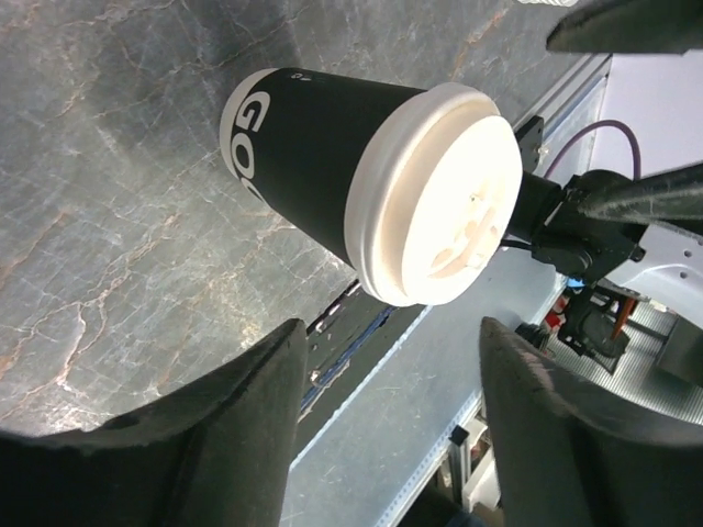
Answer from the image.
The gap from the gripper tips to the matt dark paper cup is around 5.2 centimeters.
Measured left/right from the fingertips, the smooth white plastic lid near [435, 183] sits 1.5 centimeters right.
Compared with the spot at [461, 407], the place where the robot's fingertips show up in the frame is higher.
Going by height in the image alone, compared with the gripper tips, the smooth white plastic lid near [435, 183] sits higher.
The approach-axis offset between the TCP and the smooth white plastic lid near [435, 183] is 4.0 centimeters.
